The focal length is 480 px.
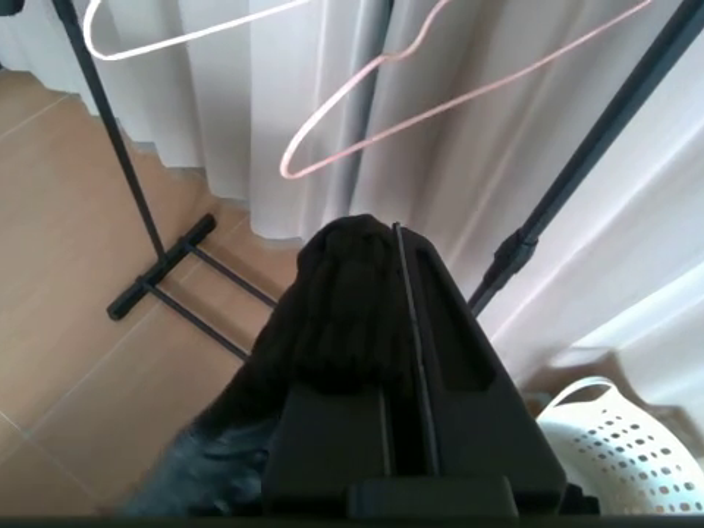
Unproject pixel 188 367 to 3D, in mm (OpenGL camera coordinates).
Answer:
(-421, -266, -1220)

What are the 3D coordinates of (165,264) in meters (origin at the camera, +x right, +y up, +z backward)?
(-0.517, -0.002, -1.310)

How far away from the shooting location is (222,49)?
3.264ft

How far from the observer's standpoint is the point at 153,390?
3.876 feet

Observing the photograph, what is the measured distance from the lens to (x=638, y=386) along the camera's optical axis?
0.963 m

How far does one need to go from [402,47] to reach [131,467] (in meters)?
1.056

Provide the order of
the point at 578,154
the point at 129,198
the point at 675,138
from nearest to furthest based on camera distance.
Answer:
the point at 578,154 → the point at 675,138 → the point at 129,198

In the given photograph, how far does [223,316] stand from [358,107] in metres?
0.717

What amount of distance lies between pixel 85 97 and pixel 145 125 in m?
0.302

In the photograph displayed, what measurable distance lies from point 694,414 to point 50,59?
1.967 meters

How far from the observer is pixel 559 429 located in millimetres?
1074

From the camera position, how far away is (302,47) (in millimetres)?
876

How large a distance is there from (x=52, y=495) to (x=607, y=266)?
48.99 inches

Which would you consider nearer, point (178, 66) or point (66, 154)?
point (178, 66)

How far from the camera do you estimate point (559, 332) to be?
39.61 inches

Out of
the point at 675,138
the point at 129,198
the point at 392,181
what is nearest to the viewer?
the point at 675,138

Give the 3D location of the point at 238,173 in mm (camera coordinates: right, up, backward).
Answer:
(-320, 253, -1336)

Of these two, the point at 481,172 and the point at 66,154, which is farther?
the point at 66,154

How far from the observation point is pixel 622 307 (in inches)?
32.51

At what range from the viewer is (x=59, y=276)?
1306 mm

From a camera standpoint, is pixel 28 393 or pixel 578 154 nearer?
pixel 578 154

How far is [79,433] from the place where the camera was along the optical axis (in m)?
1.115

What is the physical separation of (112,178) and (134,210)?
0.493 feet
